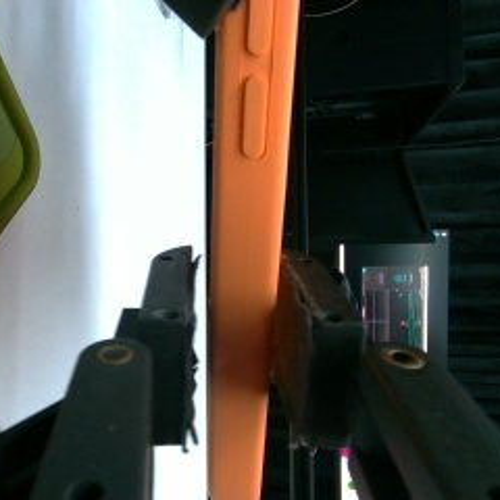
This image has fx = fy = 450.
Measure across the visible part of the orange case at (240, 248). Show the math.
Actual size ≈ 1.2 cm
Endpoints: (212, 246), (280, 251)
Size in the image = √((280 − 212)² + (251 − 246)²) = 68 px
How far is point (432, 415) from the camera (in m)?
0.055
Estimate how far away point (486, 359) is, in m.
1.950
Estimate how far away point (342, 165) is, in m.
1.571
